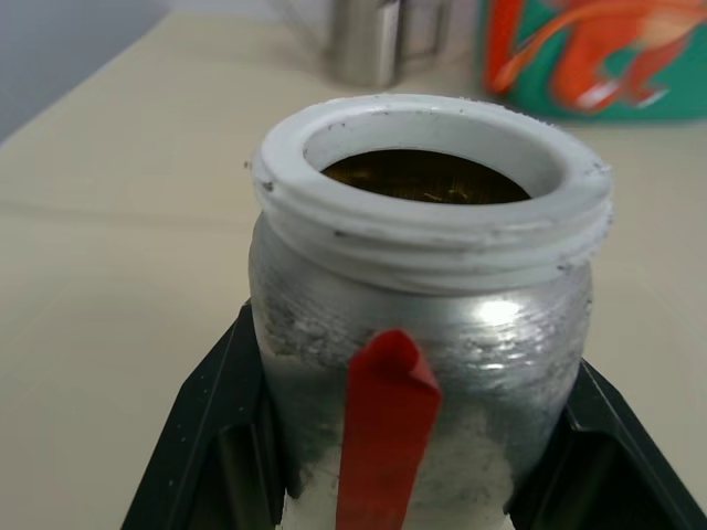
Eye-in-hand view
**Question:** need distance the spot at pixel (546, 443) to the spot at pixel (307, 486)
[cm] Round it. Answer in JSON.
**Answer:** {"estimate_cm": 4}

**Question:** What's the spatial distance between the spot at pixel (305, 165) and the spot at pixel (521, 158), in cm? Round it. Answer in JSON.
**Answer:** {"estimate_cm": 3}

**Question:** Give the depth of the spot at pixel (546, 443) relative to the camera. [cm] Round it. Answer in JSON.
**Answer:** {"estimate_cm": 6}

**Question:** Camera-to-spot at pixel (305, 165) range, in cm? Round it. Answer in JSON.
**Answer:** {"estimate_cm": 6}

